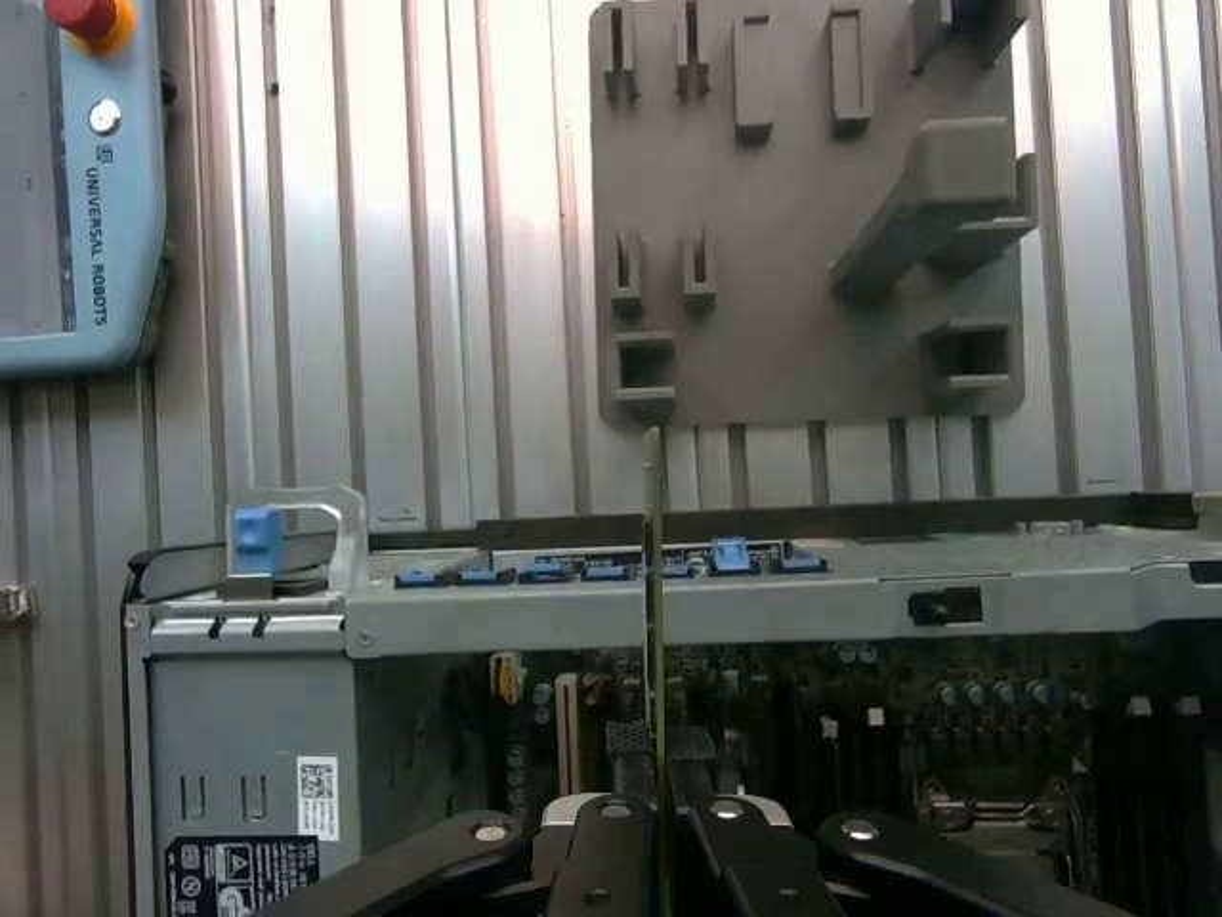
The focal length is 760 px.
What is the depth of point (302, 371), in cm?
40.3
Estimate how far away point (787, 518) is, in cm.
36.3
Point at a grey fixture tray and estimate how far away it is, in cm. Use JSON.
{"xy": [816, 195], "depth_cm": 37.2}
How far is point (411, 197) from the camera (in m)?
0.400
